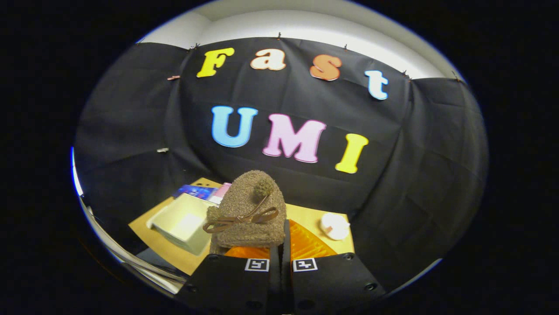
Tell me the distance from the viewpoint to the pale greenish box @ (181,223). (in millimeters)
~542 millimeters

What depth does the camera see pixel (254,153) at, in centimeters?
~96 centimeters

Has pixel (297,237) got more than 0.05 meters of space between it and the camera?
Yes

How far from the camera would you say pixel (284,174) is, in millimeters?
~993 millimeters

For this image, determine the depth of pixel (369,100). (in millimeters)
~749 millimeters

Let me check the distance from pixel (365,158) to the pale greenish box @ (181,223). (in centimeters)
~124 centimeters

